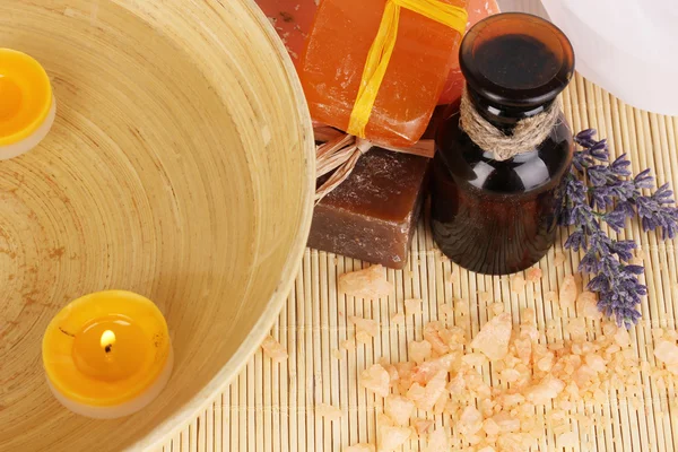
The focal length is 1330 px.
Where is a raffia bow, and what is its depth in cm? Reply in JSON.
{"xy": [349, 155], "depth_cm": 49.3}
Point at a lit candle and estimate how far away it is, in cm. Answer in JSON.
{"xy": [107, 354], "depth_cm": 42.8}
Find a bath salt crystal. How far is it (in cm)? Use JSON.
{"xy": [366, 284], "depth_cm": 52.1}
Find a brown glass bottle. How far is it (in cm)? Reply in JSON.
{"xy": [513, 185], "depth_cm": 47.6}
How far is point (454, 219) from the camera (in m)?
0.508
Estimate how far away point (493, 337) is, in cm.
51.0
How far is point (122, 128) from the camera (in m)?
0.449
